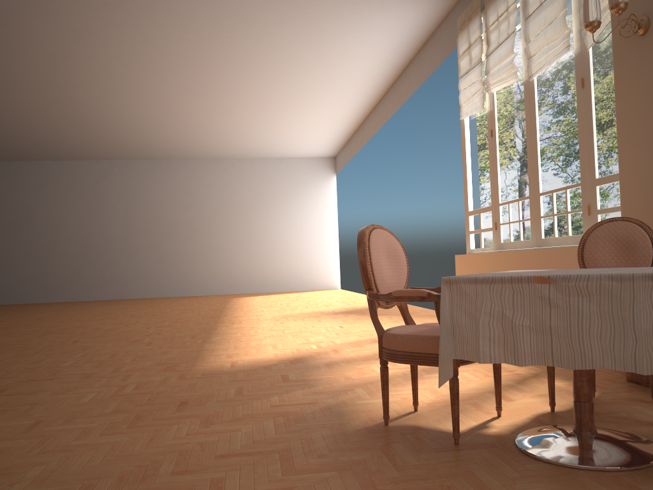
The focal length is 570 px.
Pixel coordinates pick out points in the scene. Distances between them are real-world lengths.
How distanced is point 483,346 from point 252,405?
1507 millimetres

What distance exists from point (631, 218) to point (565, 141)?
78.3 inches

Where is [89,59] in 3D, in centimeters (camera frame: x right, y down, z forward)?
(-360, -292, 859)

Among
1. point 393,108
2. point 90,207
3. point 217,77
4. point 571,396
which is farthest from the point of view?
point 90,207

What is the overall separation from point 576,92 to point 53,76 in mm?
8155

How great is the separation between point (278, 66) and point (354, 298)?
16.7 feet

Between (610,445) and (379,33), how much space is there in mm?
7100

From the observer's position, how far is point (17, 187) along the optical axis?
52.0 feet

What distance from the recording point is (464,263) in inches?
259

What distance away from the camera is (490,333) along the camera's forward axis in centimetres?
199

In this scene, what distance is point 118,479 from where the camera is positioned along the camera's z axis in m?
2.03

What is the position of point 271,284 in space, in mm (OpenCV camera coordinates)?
(-1634, 958, 16752)

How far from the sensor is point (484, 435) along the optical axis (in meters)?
2.37

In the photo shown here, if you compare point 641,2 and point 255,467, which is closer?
point 255,467

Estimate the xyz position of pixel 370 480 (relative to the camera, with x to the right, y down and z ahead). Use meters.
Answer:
(0.15, 0.78, 1.93)

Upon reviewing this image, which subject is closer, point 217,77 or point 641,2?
point 641,2

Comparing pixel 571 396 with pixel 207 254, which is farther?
pixel 207 254

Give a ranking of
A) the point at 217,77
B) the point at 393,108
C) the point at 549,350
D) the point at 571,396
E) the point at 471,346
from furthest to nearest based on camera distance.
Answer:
the point at 393,108 > the point at 217,77 > the point at 571,396 > the point at 471,346 > the point at 549,350

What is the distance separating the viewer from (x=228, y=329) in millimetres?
6935

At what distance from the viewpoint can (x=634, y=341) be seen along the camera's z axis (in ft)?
5.69

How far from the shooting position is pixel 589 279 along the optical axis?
5.91 ft

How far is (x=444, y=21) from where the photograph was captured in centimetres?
764

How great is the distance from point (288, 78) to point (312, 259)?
7809 mm
